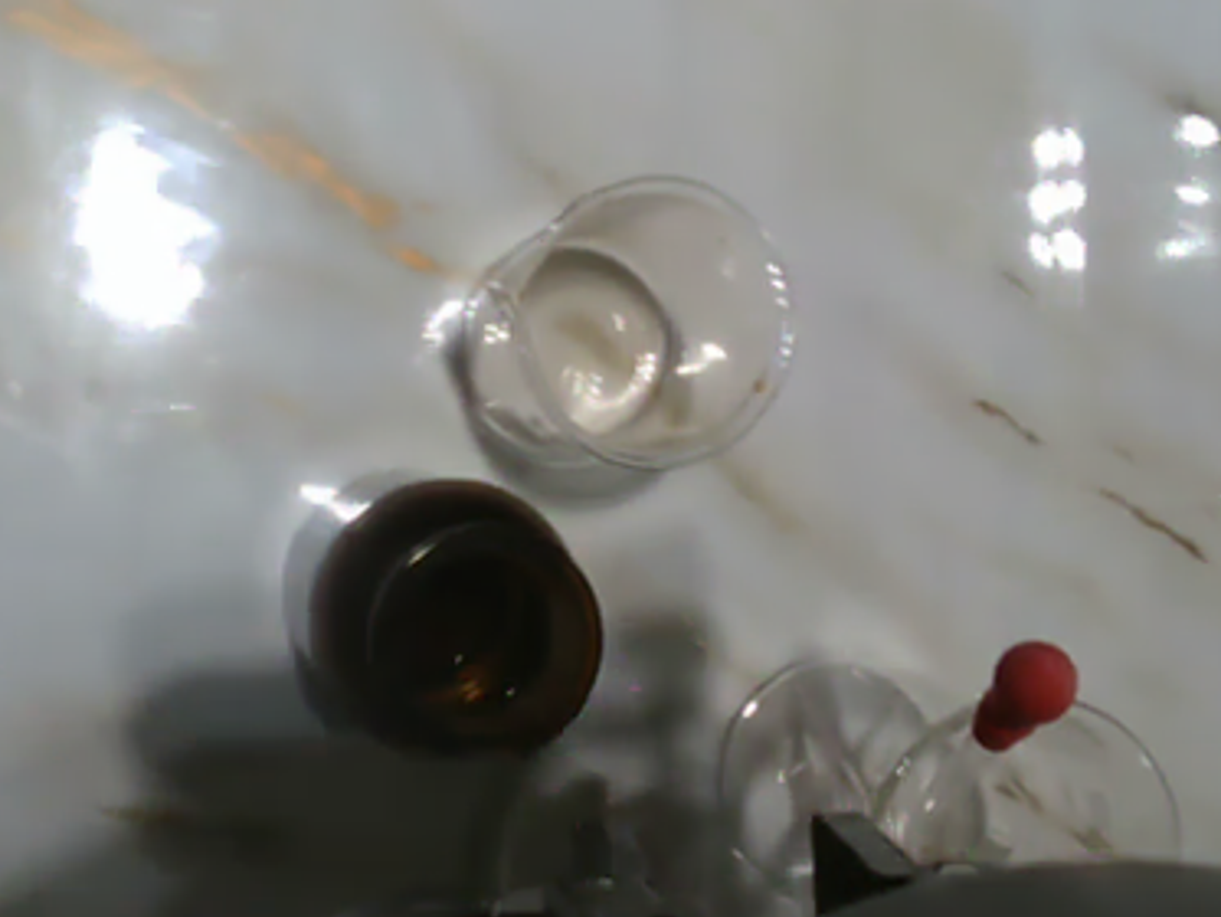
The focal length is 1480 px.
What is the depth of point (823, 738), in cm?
38.6
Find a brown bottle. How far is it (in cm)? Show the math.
Location: (446, 623)
Edge pixels: (445, 483), (445, 751)
Span in the image = 751 − 483 = 268 px
Actual span ≈ 5.1 cm
Depth = focal length × actual span / span in the image = 1480 × 5.1 / 268 = 28.2 cm
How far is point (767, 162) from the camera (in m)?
0.373
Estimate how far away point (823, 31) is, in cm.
37.4
